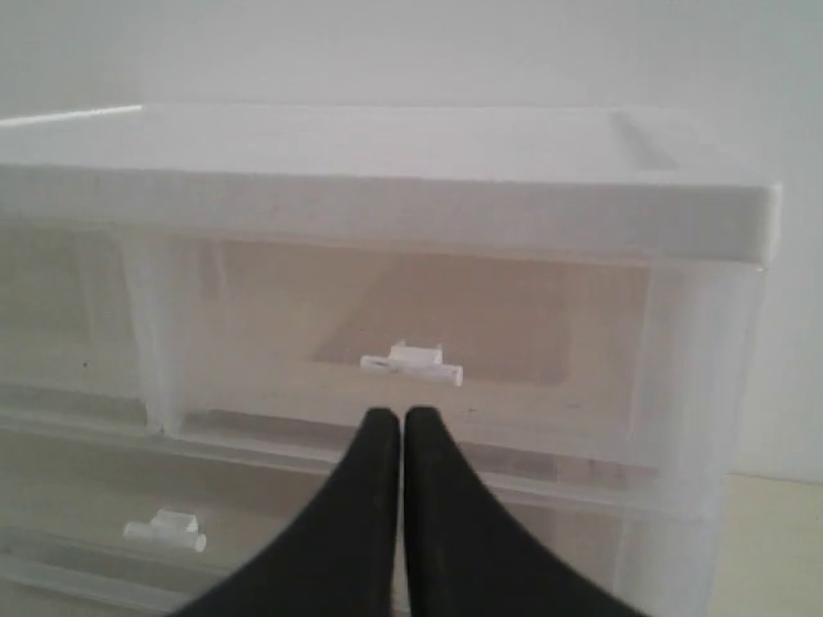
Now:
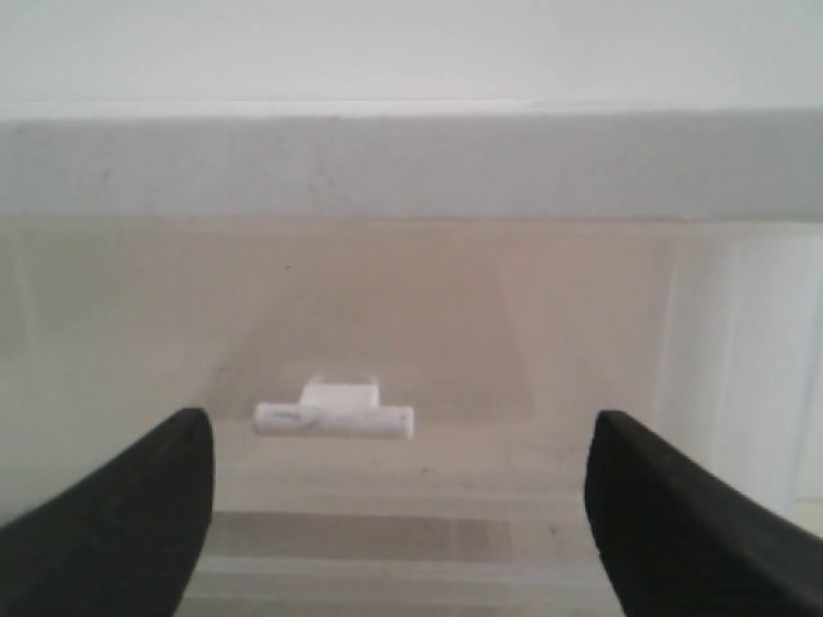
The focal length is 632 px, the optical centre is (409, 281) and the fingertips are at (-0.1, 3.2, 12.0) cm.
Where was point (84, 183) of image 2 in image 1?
[263, 212]
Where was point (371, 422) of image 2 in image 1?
[434, 373]
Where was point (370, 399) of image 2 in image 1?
[435, 358]
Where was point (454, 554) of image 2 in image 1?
[510, 471]
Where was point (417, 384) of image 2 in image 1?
[470, 352]
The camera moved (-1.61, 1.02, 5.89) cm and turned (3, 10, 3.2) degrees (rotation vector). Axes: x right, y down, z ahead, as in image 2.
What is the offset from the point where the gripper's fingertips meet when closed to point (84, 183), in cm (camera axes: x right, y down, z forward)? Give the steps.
In image 1: (263, 212)
Lens distortion: small
Without the rotation = (263, 212) rotated by (-3, -10, -3.2) degrees = (139, 254)
Disparity in y = 254 − 183 = 71 px
Pixels from centre = 254 − 281 = -27 px
Depth = (focal length × move down − pixels from centre × move ahead) ÷ disparity = (632 × 1.02 − (-27) × 5.89) ÷ 71 = (644.64 − (-159.03)) ÷ 71 = 803.67 ÷ 71 = 11.3 cm
Right of the camera = (x − centre x) × depth ÷ focal length = (84 − 409) × 11.3 ÷ 632 = -5.8 cm
Down from the camera = (y − centre y) × depth ÷ focal length = (183 − 281) × 11.3 ÷ 632 = -1.8 cm
Offset = (right, down, depth) − fingertips = (-5.8, -1.8, 11.3) − (-0.1, 3.2, 12.0) = (-5.7, -5.0, -0.7) cm
Between the fingers? no
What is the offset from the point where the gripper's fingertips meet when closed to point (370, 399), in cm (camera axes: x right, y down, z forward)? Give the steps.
In image 1: (435, 358)
Lens distortion: small
Without the rotation = (435, 358) rotated by (-3, -10, -3.2) degrees = (329, 394)
Disparity in x = 329 − 370 = -41 px
Pixels from centre = 329 − 409 = -80 px
Depth = (focal length × move right − pixels from centre × move ahead) ÷ disparity = (632 × (-1.61) − (-80) × 5.89) ÷ (-41) = (-1017.52 − (-471.2)) ÷ (-41) = -546.32 ÷ (-41) = 13.3 cm
Right of the camera = (x − centre x) × depth ÷ focal length = (370 − 409) × 13.3 ÷ 632 = -0.8 cm
Down from the camera = (y − centre y) × depth ÷ focal length = (399 − 281) × 13.3 ÷ 632 = 2.5 cm
Offset = (right, down, depth) − fingertips = (-0.8, 2.5, 13.3) − (-0.1, 3.2, 12.0) = (-0.7, -0.7, 1.3) cm
Between the fingers? no
